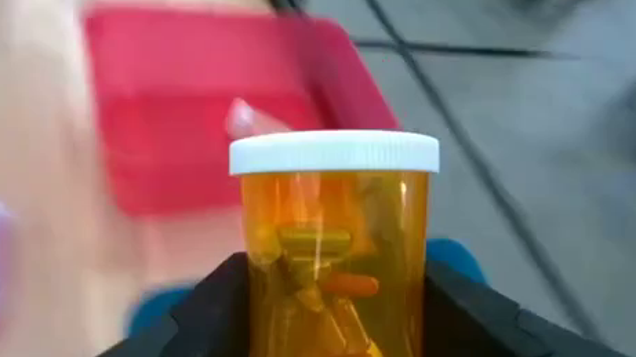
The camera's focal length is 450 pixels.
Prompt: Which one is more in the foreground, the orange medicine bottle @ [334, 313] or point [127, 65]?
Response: The orange medicine bottle @ [334, 313]

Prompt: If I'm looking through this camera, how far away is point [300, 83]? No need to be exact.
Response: Roughly 38 cm

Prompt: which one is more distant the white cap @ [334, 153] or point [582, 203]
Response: Point [582, 203]

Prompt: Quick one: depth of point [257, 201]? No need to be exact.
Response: Roughly 9 cm

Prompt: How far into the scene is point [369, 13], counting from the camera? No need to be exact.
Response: Roughly 228 cm

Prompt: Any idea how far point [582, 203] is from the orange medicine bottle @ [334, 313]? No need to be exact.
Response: Roughly 215 cm

